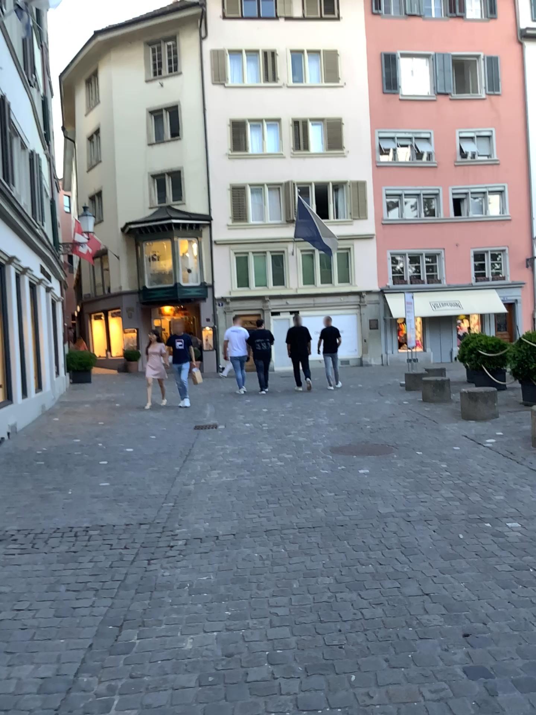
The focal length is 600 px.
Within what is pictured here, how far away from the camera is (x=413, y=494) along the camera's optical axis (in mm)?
4480

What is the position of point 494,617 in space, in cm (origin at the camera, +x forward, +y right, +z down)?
(259, 99, 116)

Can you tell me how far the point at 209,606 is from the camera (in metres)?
2.87

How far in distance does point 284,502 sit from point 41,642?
2194 millimetres

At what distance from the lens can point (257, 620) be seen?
106 inches

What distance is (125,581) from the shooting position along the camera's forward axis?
3240 mm

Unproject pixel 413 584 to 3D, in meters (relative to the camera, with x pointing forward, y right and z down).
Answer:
(2.96, 0.73, 1.16)

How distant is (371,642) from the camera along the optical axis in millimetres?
2438

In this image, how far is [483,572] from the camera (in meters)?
3.06

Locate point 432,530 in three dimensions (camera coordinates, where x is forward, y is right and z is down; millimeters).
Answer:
(3711, 1034, 1127)

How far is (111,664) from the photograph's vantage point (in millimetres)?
2424

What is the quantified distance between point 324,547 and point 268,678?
1343 millimetres

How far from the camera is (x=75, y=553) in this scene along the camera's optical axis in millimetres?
3701

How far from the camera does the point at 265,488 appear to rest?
4910mm
